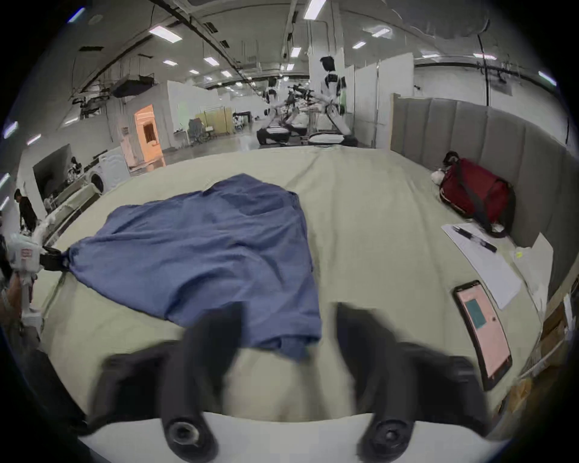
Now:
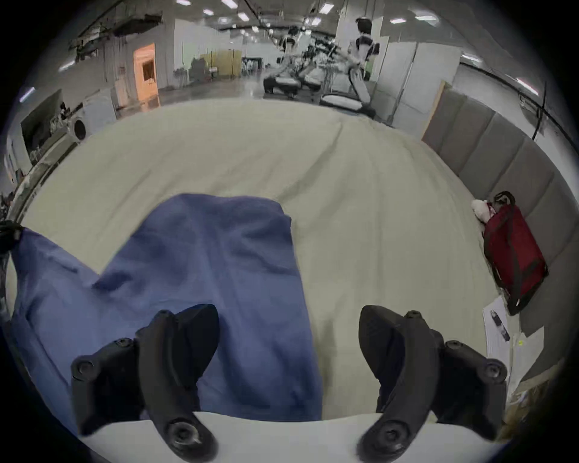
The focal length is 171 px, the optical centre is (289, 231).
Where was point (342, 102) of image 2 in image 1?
[327, 139]
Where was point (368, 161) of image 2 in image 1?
[333, 170]
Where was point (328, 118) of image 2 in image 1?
[308, 151]
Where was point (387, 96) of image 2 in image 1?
[366, 122]
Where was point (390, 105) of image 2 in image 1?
[370, 131]
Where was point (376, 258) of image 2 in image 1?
[332, 204]
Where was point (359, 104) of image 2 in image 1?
[341, 137]
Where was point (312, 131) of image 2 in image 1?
[296, 162]
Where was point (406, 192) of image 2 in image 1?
[360, 179]
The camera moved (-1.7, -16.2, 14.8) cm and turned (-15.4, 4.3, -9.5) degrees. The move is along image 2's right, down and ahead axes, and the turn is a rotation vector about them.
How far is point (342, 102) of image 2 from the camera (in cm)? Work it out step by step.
Same point in image 1: (327, 139)
Lens distortion: too large to triangulate
Estimated depth ~ 159.0 cm
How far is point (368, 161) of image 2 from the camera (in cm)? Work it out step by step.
Same point in image 1: (333, 170)
Lens distortion: too large to triangulate
Estimated depth ~ 31.1 cm
